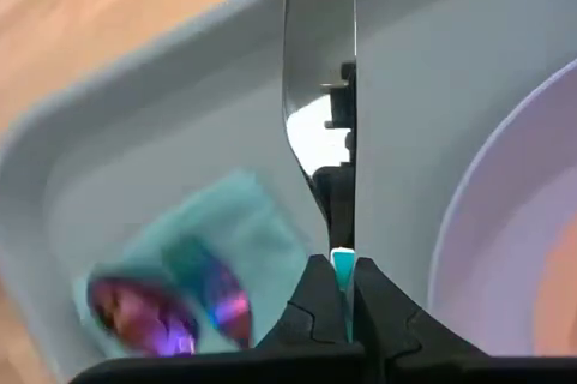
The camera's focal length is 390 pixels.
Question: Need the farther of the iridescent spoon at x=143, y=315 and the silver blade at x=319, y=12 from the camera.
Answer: iridescent spoon

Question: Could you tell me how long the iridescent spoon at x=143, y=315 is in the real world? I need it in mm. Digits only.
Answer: 62

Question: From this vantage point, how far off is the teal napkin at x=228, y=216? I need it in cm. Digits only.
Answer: 20.7

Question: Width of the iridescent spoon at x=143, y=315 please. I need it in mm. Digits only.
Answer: 40

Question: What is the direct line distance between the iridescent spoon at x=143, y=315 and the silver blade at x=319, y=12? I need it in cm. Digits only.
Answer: 18.0

